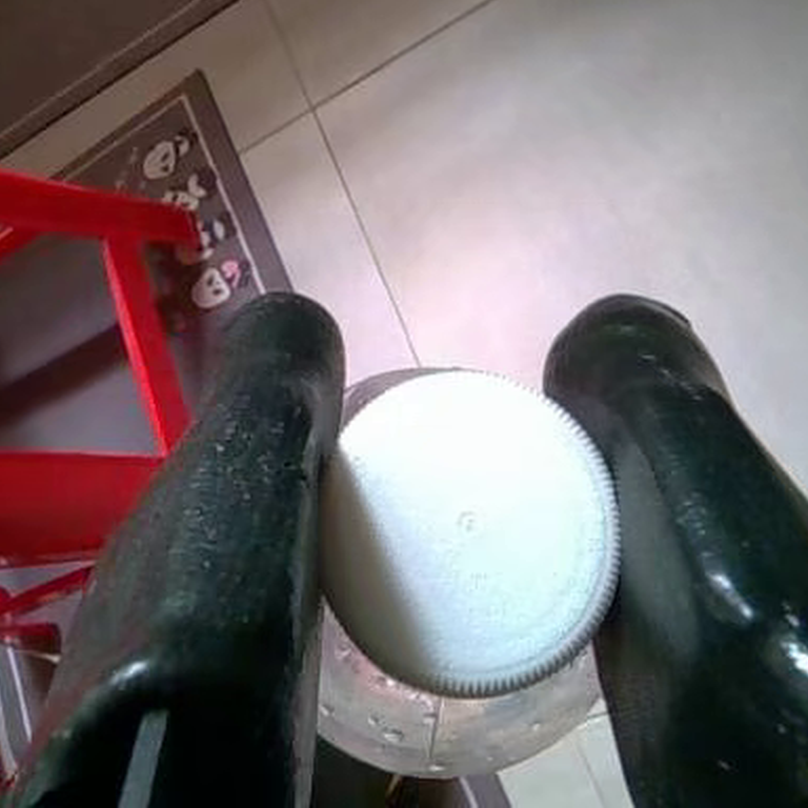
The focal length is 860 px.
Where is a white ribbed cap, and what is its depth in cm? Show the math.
Position in the image: (466, 514)
Edges: (470, 373), (470, 695)
Size in the image = 695 − 373 = 322 px
Actual size ≈ 2.7 cm
Depth = focal length × actual size / size in the image = 860 × 2.7 / 322 = 7.2 cm
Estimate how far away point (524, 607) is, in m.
0.071
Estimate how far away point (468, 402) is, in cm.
7.9
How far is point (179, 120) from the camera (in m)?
0.920
